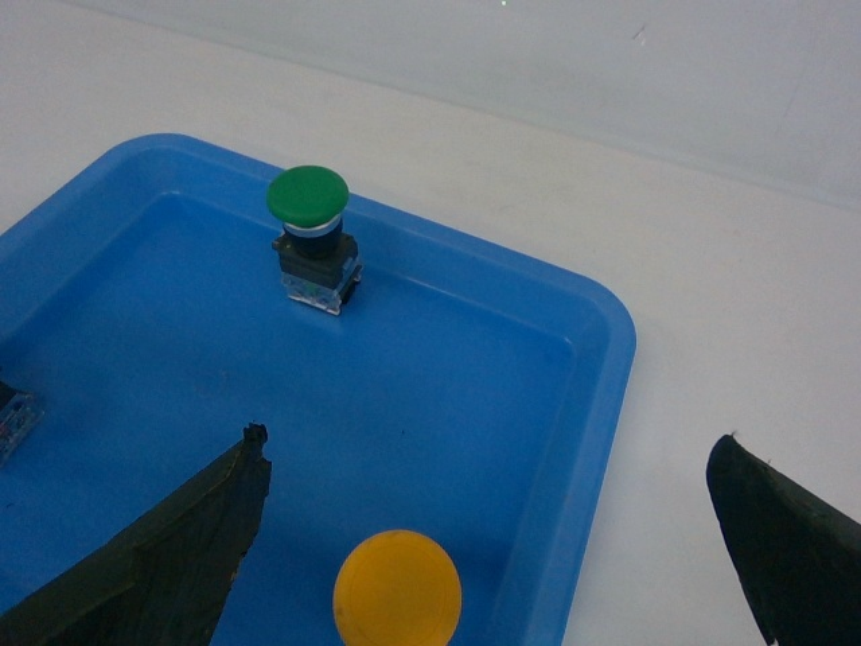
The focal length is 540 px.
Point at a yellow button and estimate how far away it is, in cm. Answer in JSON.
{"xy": [398, 588], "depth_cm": 15.7}
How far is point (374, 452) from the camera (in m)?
0.258
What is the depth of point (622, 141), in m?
0.424
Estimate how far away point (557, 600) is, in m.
0.203
